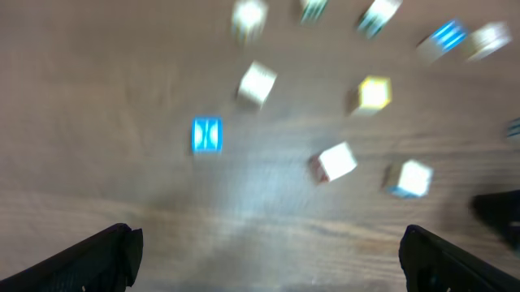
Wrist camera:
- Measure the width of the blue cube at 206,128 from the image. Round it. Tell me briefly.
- A gripper closing on the blue cube at 206,128 needs an opening of about 0.03 m.
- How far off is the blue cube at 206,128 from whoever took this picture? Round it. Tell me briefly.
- In camera coordinates, the blue cube at 206,128 has a depth of 0.28 m.
